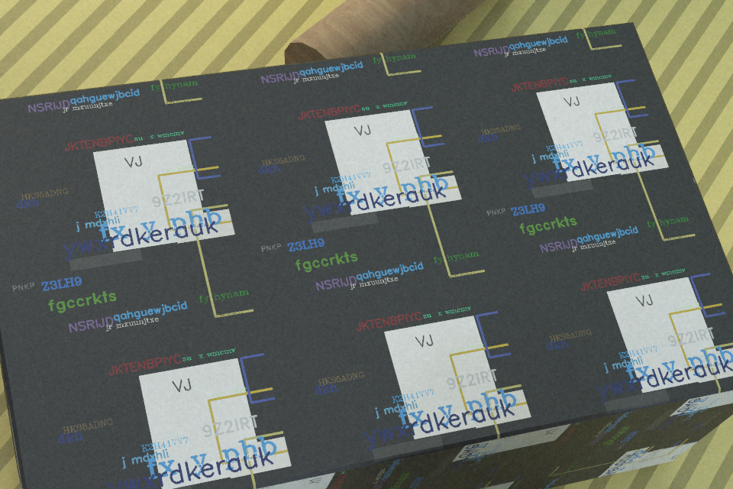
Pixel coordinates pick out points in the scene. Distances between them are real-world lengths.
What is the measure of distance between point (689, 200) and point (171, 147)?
0.399 ft

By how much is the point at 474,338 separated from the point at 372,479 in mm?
37

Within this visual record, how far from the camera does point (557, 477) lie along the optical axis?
0.343 metres

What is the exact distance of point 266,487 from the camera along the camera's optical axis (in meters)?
0.278

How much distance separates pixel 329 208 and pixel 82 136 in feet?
0.186

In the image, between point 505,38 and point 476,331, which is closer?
point 476,331

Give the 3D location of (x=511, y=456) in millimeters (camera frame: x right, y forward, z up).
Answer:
(33, 309, -48)

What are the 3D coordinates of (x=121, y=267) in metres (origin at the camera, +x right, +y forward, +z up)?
(-0.052, 0.291, -0.005)

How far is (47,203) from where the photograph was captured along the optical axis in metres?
0.294

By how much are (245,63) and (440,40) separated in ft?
0.196

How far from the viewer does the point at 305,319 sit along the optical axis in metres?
0.294

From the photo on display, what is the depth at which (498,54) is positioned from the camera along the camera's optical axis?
13.13 inches

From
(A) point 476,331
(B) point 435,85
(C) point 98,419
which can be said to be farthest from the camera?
(B) point 435,85

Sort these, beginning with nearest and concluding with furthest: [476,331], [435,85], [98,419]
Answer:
[98,419]
[476,331]
[435,85]

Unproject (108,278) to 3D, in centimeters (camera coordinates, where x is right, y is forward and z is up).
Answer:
(-5.4, 29.0, -0.7)

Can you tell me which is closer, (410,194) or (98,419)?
(98,419)

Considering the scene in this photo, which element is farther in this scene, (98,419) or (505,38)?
(505,38)

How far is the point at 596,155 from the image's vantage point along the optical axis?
32.6cm

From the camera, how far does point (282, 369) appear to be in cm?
28.8

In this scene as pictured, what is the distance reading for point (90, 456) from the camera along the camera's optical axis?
27.2 centimetres

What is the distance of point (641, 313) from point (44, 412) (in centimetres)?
13.2

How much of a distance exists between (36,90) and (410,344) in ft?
0.471

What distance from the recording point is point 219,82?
31.6cm
